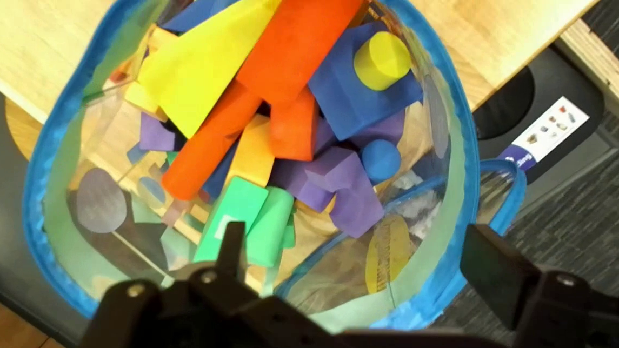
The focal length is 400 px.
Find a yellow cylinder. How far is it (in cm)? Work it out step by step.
Location: (381, 60)
Opposite edges: (365, 43), (398, 80)
Apparent size = sqrt((398 - 365)**2 + (80 - 43)**2) = 50 px
Actual size ~ 3.5 cm
Depth = focal length * actual size / apparent size = 400 * 3.5 / 50 = 28.0 cm
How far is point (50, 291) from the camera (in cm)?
226.6
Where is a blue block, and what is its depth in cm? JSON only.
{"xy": [339, 107], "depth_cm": 32.2}
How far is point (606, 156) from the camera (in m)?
1.384
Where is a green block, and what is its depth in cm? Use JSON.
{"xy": [233, 211], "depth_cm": 38.1}
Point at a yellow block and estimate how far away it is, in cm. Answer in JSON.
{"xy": [201, 64], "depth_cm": 33.3}
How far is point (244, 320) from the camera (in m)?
0.089
